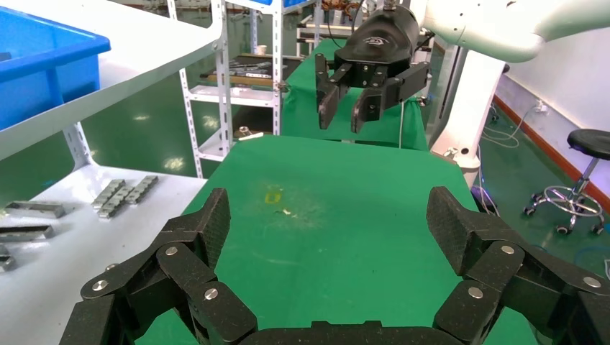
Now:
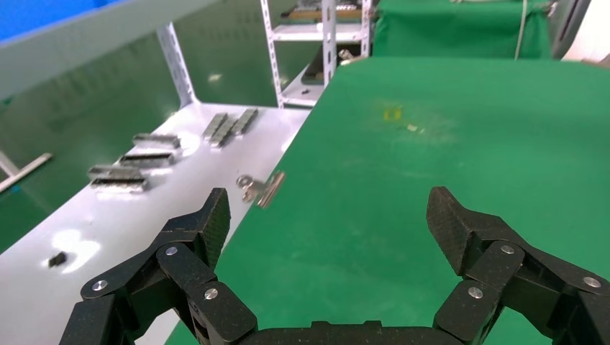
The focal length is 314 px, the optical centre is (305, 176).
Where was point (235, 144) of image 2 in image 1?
[127, 215]
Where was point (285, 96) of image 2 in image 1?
[202, 152]
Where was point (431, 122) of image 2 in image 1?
[304, 206]
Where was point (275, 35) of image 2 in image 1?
[192, 95]
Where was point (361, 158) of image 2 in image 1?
[234, 244]
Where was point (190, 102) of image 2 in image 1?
[86, 164]
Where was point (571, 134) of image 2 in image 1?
[411, 221]
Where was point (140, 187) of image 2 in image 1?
[2, 267]
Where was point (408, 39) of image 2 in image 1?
[313, 112]
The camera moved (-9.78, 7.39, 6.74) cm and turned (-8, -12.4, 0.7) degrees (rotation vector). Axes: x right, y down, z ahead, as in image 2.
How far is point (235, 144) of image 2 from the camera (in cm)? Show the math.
Same point in image 1: (127, 215)
Lens distortion: small
With the camera's turn undone = (127, 215) rotated by (8, 12.4, -0.7) degrees = (209, 171)
Parallax in y = 171 - 144 = 27 px
Pixels from centre = 171 - 176 = -5 px
Depth = (focal length × move down - pixels from centre × move ahead) / parallax = (314 × 7.39 - (-5) × 6.74) / 27 = (2320.46 - (-33.7)) / 27 = 2354.16 / 27 = 87.2 cm
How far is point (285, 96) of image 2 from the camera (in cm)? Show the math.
Same point in image 1: (202, 152)
Lens distortion: small
With the camera's turn undone = (202, 152) rotated by (8, 12.4, -0.7) degrees = (272, 110)
Parallax in y = 110 - 96 = 14 px
Pixels from centre = 110 - 176 = -66 px
Depth = (focal length × move down - pixels from centre × move ahead) / parallax = (314 × 7.39 - (-66) × 6.74) / 14 = (2320.46 - (-444.84)) / 14 = 2765.3 / 14 = 197.5 cm
